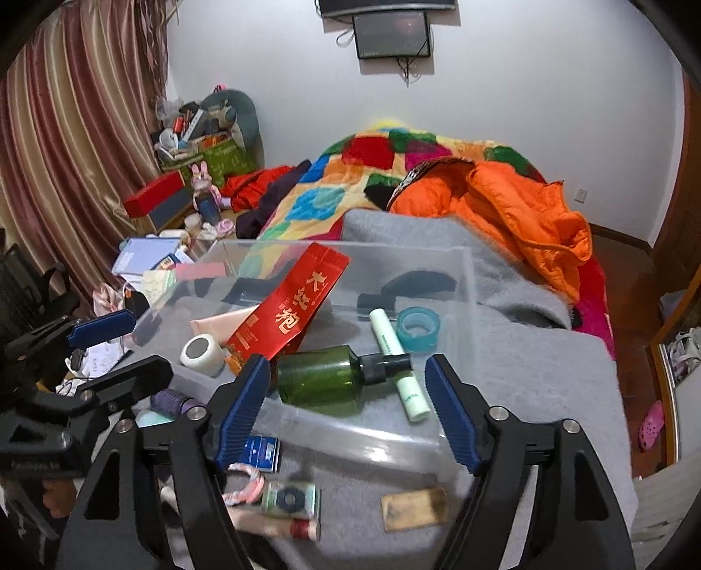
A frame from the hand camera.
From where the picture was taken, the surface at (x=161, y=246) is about 76.9 cm away.
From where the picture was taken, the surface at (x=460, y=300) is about 20.4 cm away.
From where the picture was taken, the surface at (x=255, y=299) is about 31.0 cm away.
